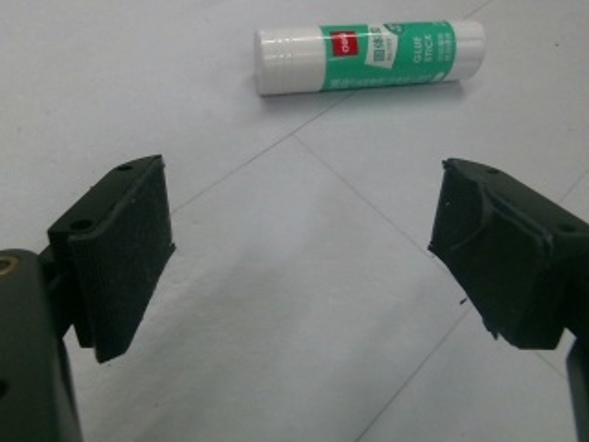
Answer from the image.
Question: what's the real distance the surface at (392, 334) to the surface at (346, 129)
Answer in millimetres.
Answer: 84 millimetres

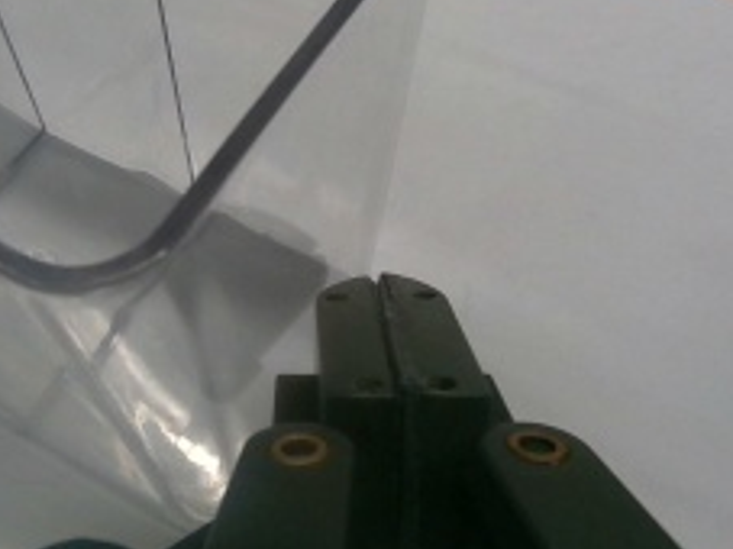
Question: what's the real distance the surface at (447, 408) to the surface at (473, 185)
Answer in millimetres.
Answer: 97 millimetres

